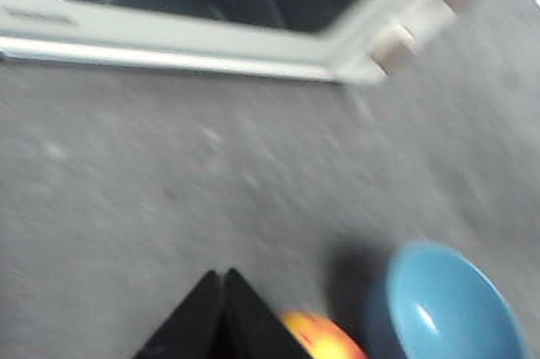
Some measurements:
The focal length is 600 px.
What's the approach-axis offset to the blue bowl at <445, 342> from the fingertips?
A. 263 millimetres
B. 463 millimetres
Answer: A. 263 millimetres
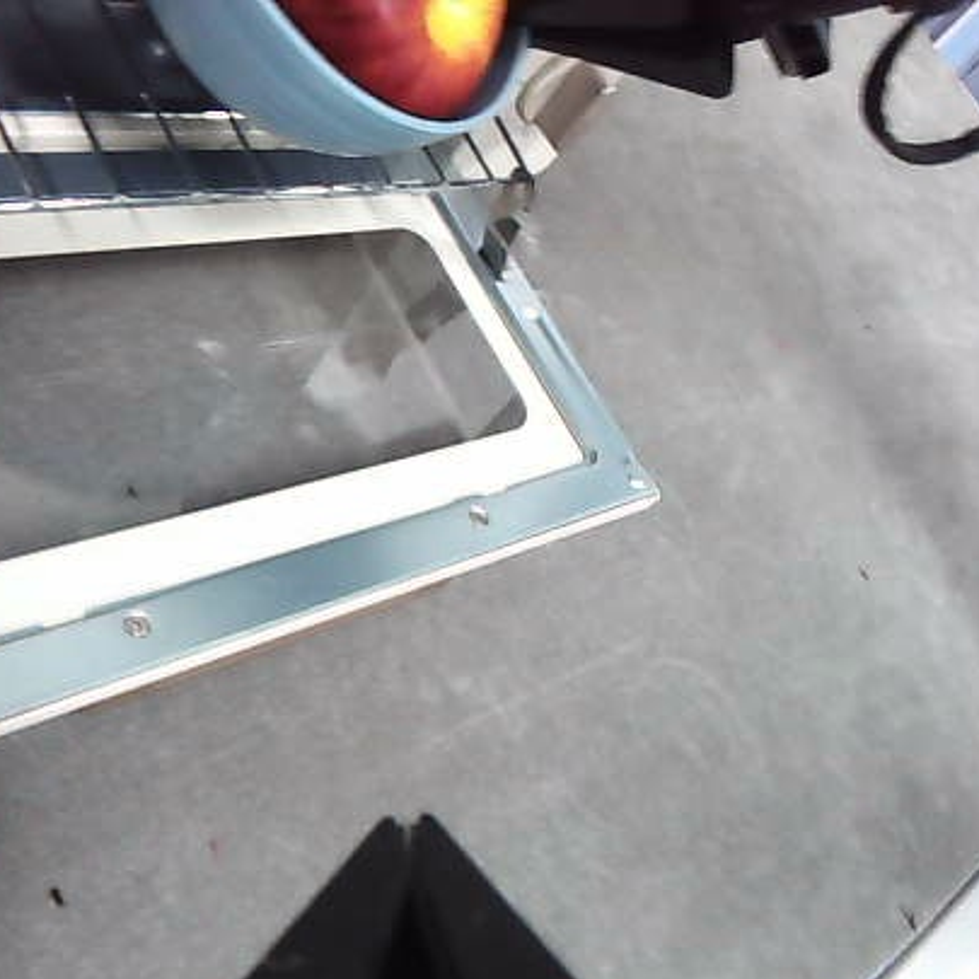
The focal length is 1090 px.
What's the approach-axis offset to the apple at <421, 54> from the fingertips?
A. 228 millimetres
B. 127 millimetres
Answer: A. 228 millimetres
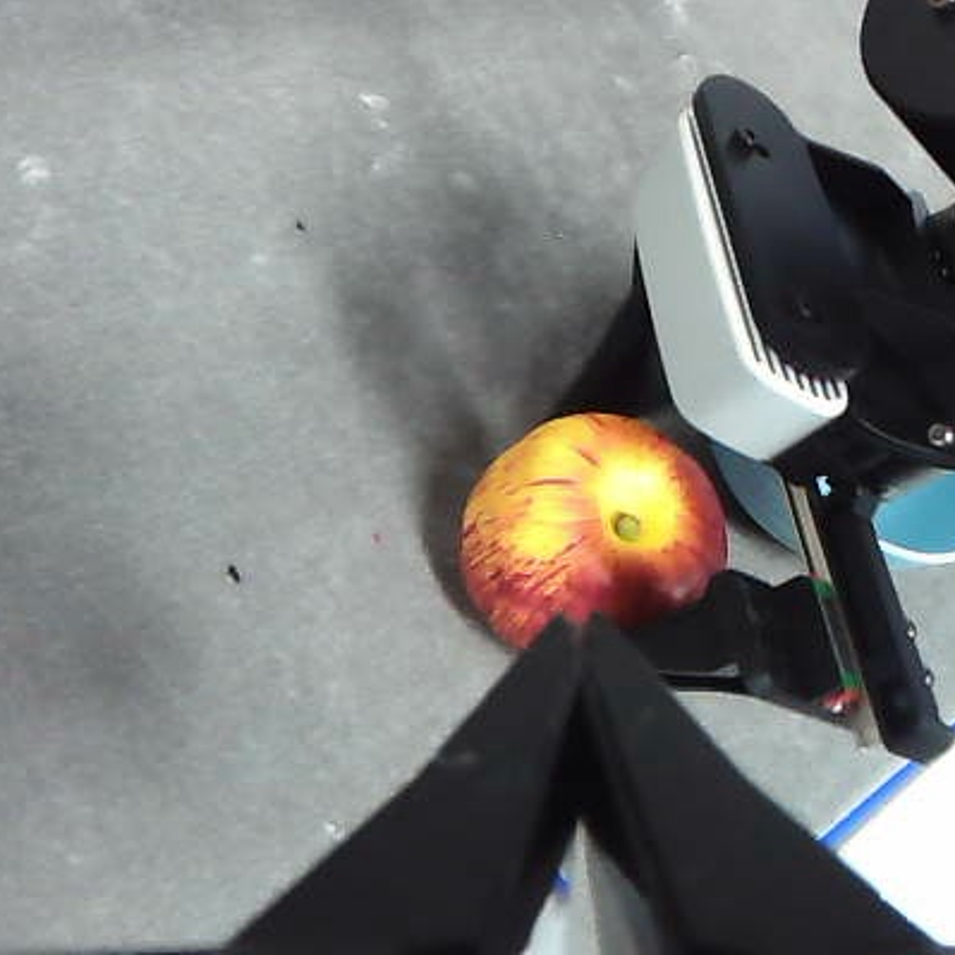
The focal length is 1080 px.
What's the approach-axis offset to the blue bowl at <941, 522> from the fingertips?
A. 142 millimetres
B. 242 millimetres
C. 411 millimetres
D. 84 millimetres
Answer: B. 242 millimetres
